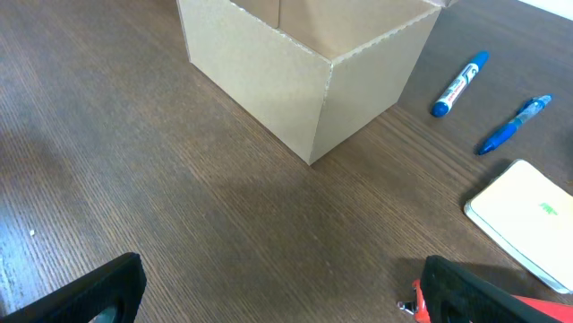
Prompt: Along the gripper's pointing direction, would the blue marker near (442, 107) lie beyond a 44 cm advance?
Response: Nope.

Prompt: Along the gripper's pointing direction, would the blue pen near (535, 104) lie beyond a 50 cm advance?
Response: Nope.

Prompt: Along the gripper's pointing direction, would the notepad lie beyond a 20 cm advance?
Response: Nope.

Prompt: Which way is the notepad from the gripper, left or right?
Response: Right.

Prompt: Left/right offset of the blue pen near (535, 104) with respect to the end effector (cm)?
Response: Right: 27 cm.

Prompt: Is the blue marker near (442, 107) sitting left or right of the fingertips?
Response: Right.

